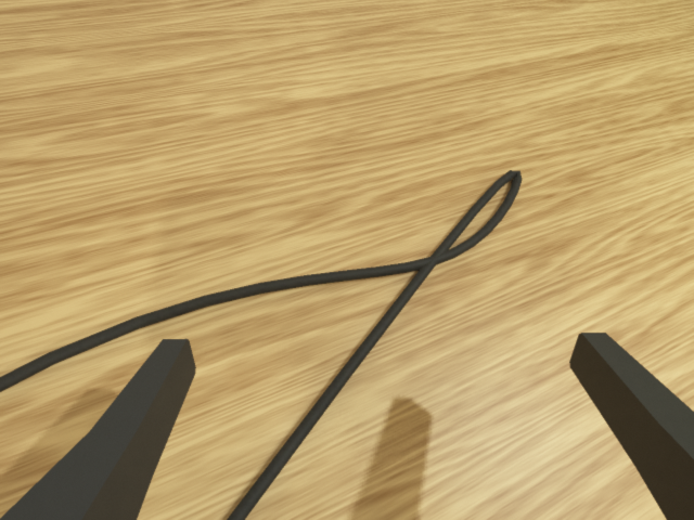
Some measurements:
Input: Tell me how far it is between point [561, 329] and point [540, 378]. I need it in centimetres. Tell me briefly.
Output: The direct distance between point [561, 329] and point [540, 378] works out to 2.7 cm.
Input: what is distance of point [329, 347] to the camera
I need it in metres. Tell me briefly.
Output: Point [329, 347] lies at roughly 0.161 m from the camera.
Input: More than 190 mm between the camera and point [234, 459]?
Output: No.
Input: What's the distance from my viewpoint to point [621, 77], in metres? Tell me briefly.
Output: The camera is separated from point [621, 77] by 0.290 m.
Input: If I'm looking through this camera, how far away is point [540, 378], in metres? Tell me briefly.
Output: The distance between the lens and point [540, 378] is 0.167 m.
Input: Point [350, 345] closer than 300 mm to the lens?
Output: Yes.
